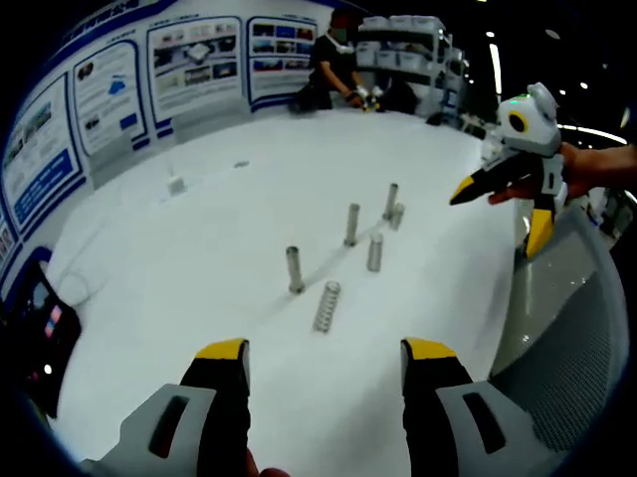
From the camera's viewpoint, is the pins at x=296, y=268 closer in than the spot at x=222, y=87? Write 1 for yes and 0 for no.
1
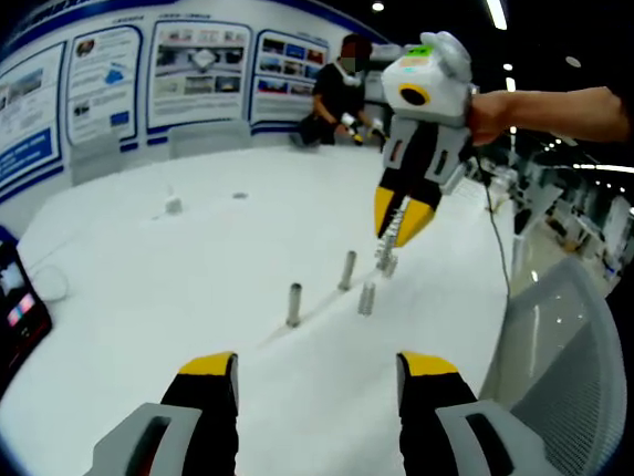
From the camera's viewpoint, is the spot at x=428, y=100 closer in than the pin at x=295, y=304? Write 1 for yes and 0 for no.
1
